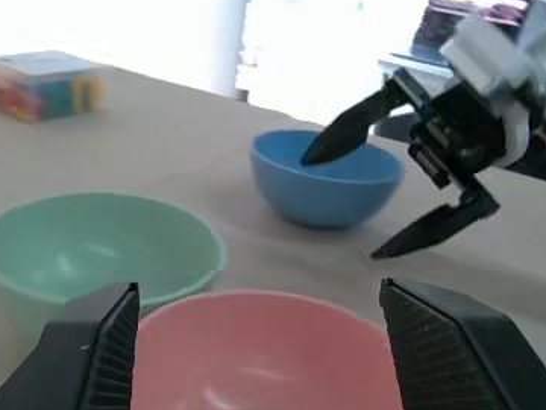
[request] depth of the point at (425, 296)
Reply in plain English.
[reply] Roughly 0.089 metres.
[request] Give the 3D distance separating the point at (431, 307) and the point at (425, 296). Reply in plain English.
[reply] They're about 0.004 metres apart.
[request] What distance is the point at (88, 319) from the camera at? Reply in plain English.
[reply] About 0.077 metres.
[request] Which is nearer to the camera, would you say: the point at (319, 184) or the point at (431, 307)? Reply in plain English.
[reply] The point at (431, 307) is nearer the lens.
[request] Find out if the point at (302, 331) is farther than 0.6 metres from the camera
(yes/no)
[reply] No
